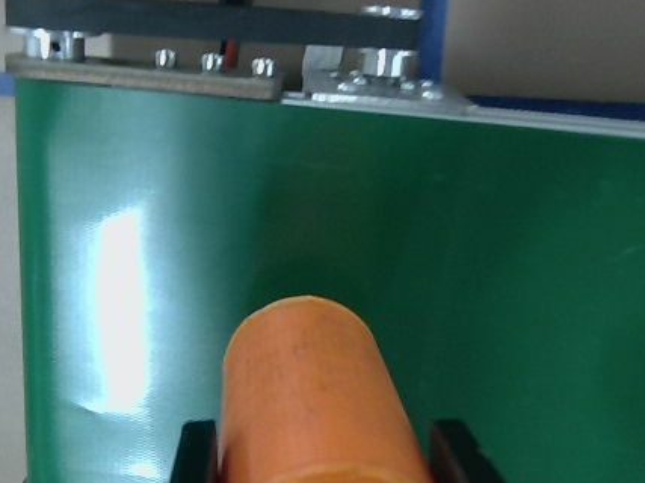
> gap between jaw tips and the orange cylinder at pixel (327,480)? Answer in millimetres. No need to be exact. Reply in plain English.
Close to 32 millimeters.
